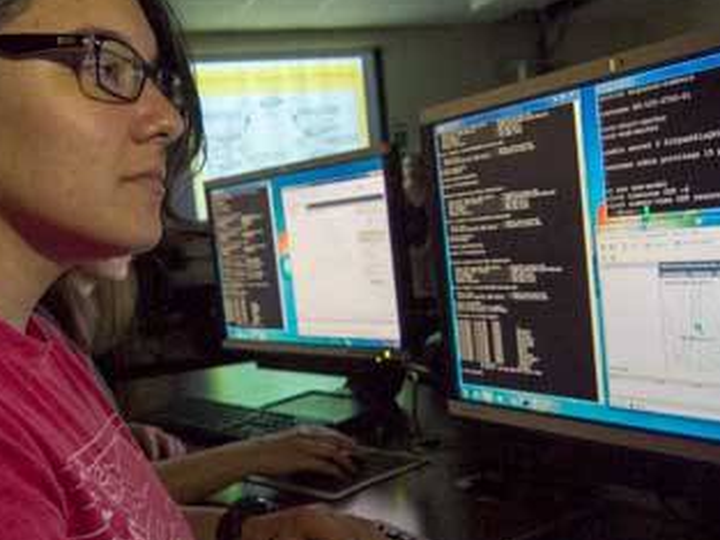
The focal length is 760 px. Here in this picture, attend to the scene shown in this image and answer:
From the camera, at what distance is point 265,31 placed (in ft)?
18.6

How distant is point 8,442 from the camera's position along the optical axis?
44 cm

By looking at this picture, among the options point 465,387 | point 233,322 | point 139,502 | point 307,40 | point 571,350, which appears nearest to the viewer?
point 139,502

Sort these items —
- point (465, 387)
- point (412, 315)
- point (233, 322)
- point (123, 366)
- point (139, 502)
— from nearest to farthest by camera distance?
point (139, 502), point (465, 387), point (412, 315), point (233, 322), point (123, 366)

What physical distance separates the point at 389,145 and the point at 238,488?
1.82 ft

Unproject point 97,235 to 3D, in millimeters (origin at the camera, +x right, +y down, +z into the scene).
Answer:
(-214, -28, 607)

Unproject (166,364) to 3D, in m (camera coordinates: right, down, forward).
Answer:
(-0.51, 0.25, 1.94)

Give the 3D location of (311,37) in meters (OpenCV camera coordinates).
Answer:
(-0.38, -1.78, 5.85)

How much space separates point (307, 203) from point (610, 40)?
6.27 m

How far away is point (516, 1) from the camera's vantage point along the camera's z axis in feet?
17.8

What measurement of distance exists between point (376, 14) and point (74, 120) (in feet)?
17.6

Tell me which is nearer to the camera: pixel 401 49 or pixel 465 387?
pixel 465 387

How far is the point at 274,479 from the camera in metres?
1.04

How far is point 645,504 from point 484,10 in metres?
5.39

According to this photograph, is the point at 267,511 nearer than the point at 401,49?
Yes

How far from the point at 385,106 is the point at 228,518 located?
549 cm

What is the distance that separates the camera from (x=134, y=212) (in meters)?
0.63

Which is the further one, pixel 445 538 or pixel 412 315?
pixel 412 315

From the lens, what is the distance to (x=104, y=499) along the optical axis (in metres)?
0.55

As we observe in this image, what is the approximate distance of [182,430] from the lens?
53.4 inches

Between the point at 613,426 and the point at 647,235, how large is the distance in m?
0.20

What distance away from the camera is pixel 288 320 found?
1.42 metres

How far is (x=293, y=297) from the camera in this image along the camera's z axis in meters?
1.40
